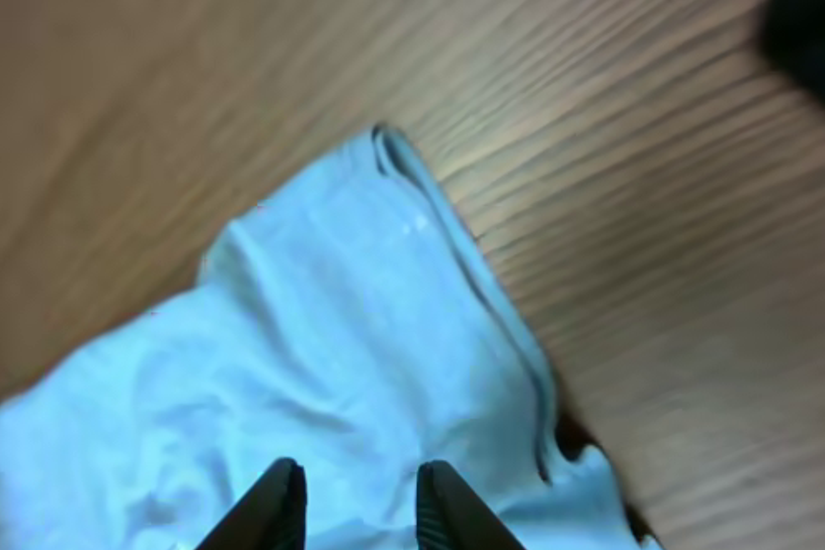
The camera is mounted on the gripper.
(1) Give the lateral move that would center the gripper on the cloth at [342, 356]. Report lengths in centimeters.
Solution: 0.8 cm to the left
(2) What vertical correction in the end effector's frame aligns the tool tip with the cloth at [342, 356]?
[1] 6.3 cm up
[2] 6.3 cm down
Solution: 2
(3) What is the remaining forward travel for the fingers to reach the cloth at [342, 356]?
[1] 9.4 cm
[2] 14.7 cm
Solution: 2
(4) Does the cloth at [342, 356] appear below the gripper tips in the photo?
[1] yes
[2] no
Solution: 2
